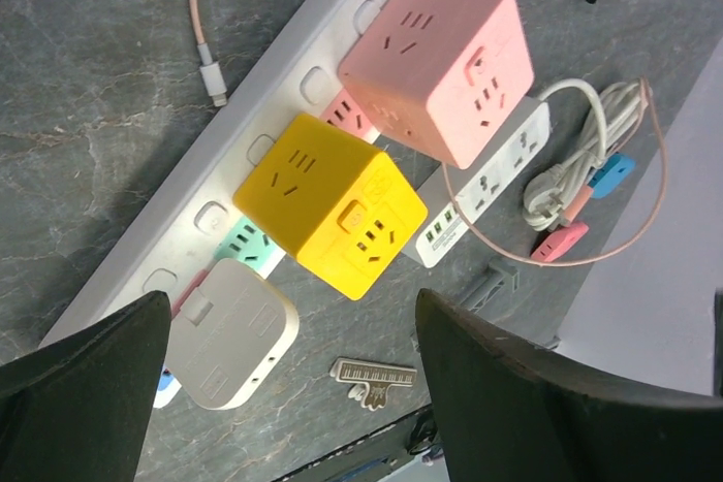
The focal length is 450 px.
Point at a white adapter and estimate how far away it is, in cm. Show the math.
Location: (236, 321)
Endpoints: (185, 388), (269, 284)
Size in pixels = √((269 - 185)² + (388 - 284)²) = 134 px
True size ≈ 6.6 cm
Distance from the camera = focal length × true size / size in pixels = 450 × 6.6 / 134 = 22.2 cm
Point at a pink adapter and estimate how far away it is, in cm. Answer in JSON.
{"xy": [436, 66], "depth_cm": 18.6}
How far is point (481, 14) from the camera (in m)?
0.183
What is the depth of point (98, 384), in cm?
9.3
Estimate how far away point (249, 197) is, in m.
0.216
